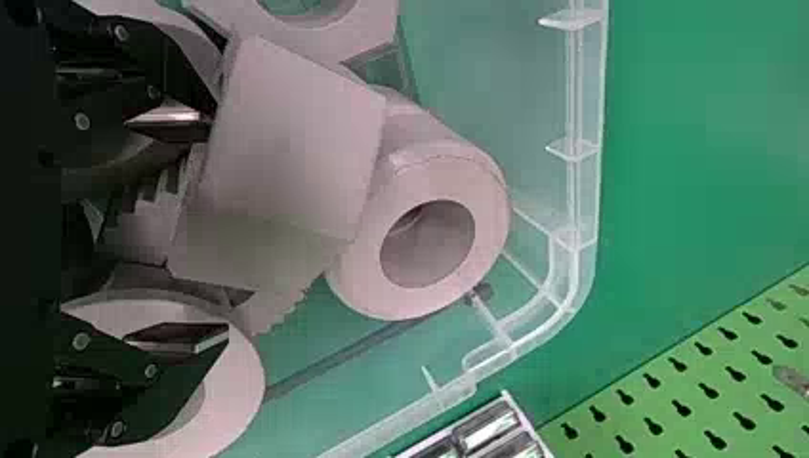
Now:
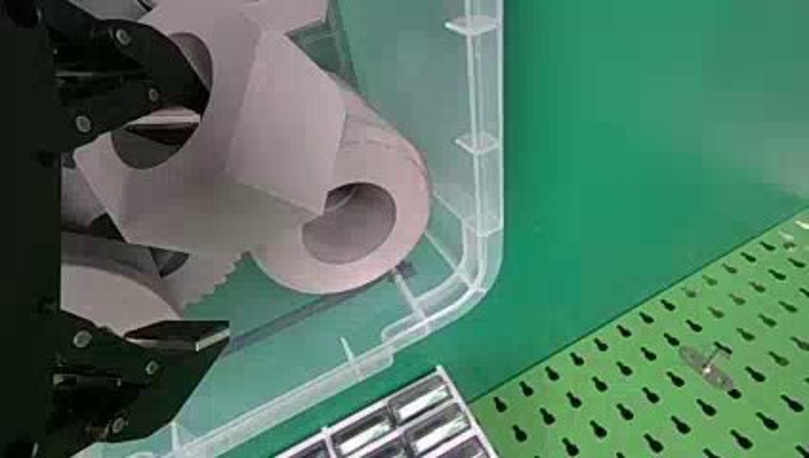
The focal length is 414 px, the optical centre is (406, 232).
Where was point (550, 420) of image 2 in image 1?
[628, 449]
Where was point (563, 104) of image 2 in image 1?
[630, 107]
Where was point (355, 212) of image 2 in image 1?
[431, 233]
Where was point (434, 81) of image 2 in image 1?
[518, 85]
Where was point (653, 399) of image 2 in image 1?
[748, 426]
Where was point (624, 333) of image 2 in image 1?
[704, 350]
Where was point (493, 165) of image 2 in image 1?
[589, 172]
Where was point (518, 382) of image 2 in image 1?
[587, 407]
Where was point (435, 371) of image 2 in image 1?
[501, 396]
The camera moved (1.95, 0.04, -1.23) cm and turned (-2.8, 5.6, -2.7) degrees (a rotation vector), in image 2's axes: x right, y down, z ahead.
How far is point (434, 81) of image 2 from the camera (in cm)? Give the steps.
In image 1: (518, 85)
Lens distortion: small
Without the rotation = (518, 85) rotated by (2.8, -5.6, 2.7) degrees = (484, 70)
Shift in x = 484 - 434 = 50 px
Pixels from centre = 484 - 406 = 78 px
Depth = (focal length * move right - pixels from centre * move ahead) / shift = (414 * 1.95 - 78 * (-1.23)) / 50 = (807.3 - (-95.94)) / 50 = 903.24 / 50 = 18.1 cm
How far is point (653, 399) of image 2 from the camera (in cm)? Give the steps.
In image 1: (748, 426)
Lens distortion: small
Without the rotation = (748, 426) rotated by (2.8, -5.6, 2.7) degrees = (671, 403)
Shift in x = 671 - 653 = 18 px
Pixels from centre = 671 - 406 = 265 px
Depth = (focal length * move right - pixels from centre * move ahead) / shift = (414 * 1.95 - 265 * (-1.23)) / 18 = (807.3 - (-325.95)) / 18 = 1133.25 / 18 = 63.0 cm
